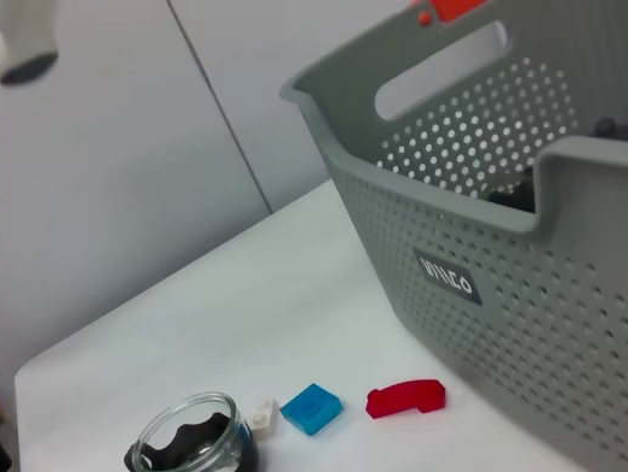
Input: Point to the grey storage bin, then give the depth in inches.
Output: column 532, row 241, 11.2 inches
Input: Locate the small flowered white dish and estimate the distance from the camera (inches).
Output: I don't see any small flowered white dish in this image.
Input: Give a pixel on the blue block, and its distance along the optical axis in inches.
Output: column 312, row 408, 19.6 inches
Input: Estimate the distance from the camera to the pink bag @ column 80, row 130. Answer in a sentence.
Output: This image doesn't seem to have a pink bag in it.
Input: Point to the curved red block.
Output: column 406, row 399
